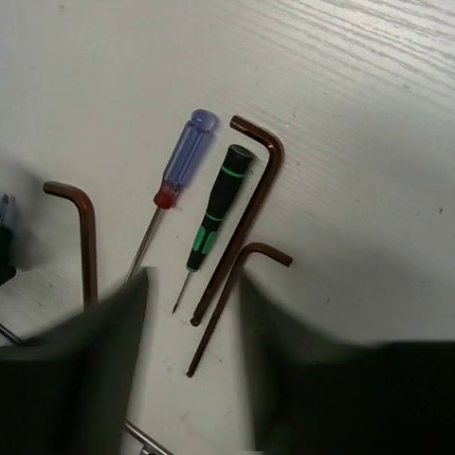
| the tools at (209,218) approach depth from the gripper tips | 0.082 meters |
